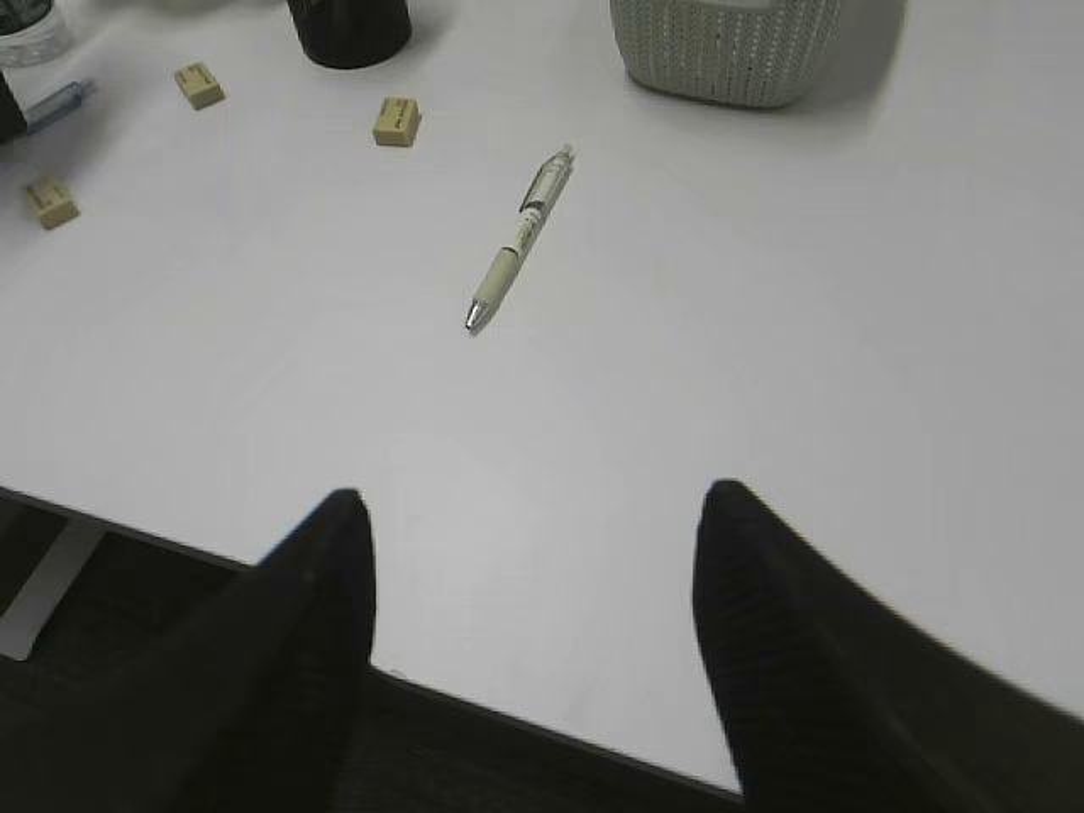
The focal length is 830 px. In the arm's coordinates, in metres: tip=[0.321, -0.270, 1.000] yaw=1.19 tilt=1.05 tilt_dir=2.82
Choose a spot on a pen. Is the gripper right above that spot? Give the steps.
Pen: pixel (551, 178)
Going straight down, the gripper lands at: (593, 795)
Offset right in the picture ≈ -0.008 m
Offset up in the picture ≈ 0.316 m
Picture right, in the arm's axes = (cos(yaw), sin(yaw)) = (cos(1.19), sin(1.19)) = (0.372, 0.928)
Picture up, in the arm's axes = (-sin(yaw), cos(yaw)) = (-0.928, 0.372)
Move = offset right · picture right + offset up · picture up = -0.008 · (0.372, 0.928) + 0.316 · (-0.928, 0.372) = (-0.296, 0.110) m
Target = tip + move = (0.321, -0.270) + (-0.296, 0.110) = (0.025, -0.160) m
Distance to move = √((-0.296)² + 0.110²) = 0.316 m
Lined up (within 0.02 m)? 0.316 ≥ 0.02, so no
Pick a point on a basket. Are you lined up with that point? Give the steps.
Basket: pixel (732, 51)
Going straight down, the gripper lands at: (593, 795)
Offset right in the picture ≈ 0.098 m
Offset up in the picture ≈ 0.368 m
Picture right, in the arm's axes = (cos(yaw), sin(yaw)) = (cos(1.19), sin(1.19)) = (0.372, 0.928)
Picture up, in the arm's axes = (-sin(yaw), cos(yaw)) = (-0.928, 0.372)
Move = offset right · picture right + offset up · picture up = 0.098 · (0.372, 0.928) + 0.368 · (-0.928, 0.372) = (-0.305, 0.228) m
Target = tip + move = (0.321, -0.270) + (-0.305, 0.228) = (0.016, -0.042) m
Distance to move = √((-0.305)² + 0.228²) = 0.381 m
Lined up (within 0.02 m)? 0.381 ≥ 0.02, so no
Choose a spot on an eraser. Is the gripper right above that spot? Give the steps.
Eraser: pixel (400, 117)
Going straight down, the gripper lands at: (593, 795)
Offset right in the picture ≈ -0.097 m
Offset up in the picture ≈ 0.372 m
Picture right, in the arm's axes = (cos(yaw), sin(yaw)) = (cos(1.19), sin(1.19)) = (0.372, 0.928)
Picture up, in the arm's axes = (-sin(yaw), cos(yaw)) = (-0.928, 0.372)
Move = offset right · picture right + offset up · picture up = -0.097 · (0.372, 0.928) + 0.372 · (-0.928, 0.372) = (-0.381, 0.048) m
Target = tip + move = (0.321, -0.270) + (-0.381, 0.048) = (-0.060, -0.222) m
Distance to move = √((-0.381)² + 0.048²) = 0.384 m
Lined up (within 0.02 m)? 0.384 ≥ 0.02, so no
